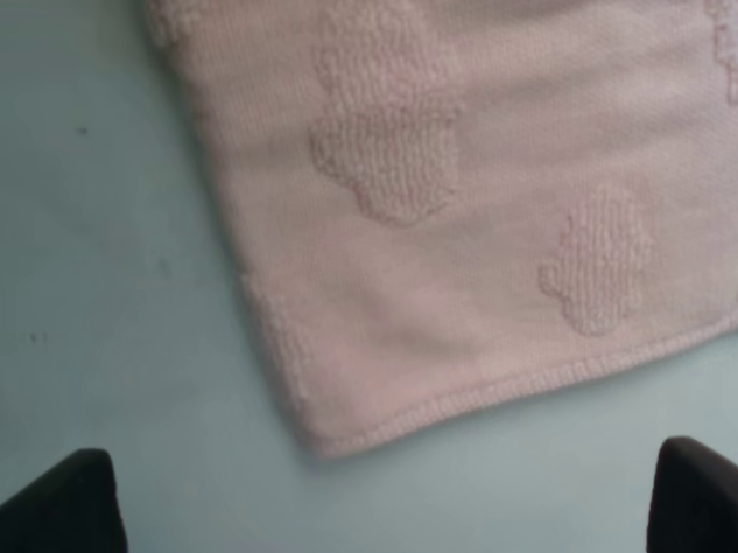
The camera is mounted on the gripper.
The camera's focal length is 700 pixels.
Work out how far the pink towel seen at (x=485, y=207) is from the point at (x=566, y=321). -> 4.0cm
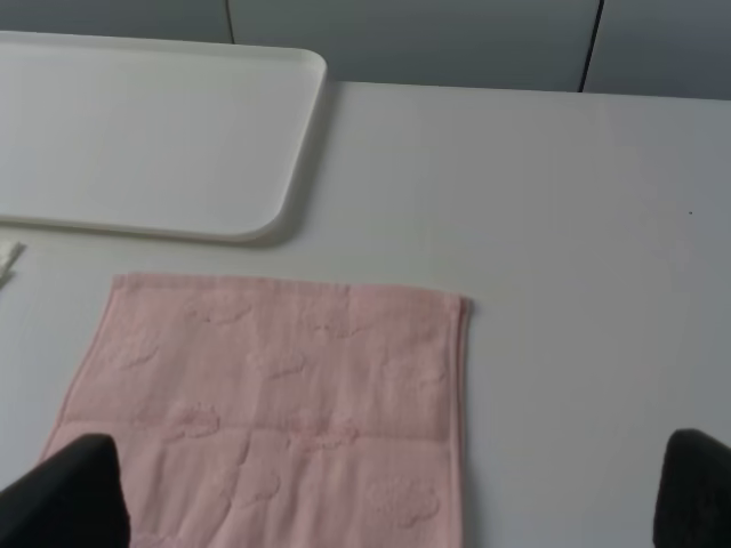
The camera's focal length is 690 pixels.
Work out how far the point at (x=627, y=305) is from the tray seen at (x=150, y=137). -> 39.6cm
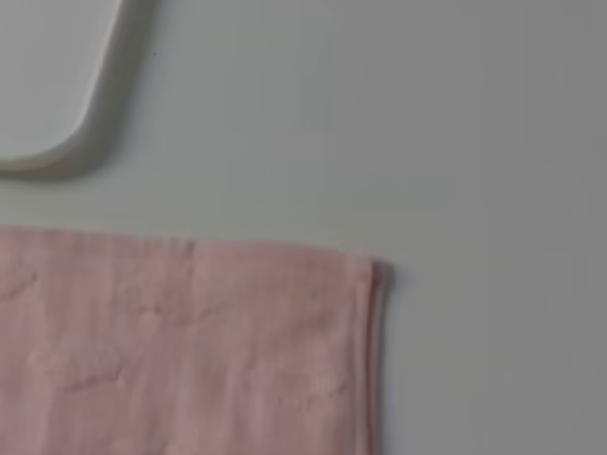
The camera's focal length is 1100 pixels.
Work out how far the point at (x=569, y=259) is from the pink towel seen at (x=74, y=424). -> 21.5cm
